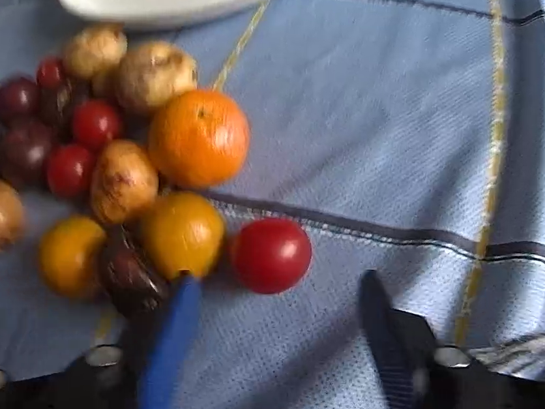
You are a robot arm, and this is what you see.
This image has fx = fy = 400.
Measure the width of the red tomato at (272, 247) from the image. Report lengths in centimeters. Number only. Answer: 3.1
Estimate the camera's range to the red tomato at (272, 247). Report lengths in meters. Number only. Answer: 0.150
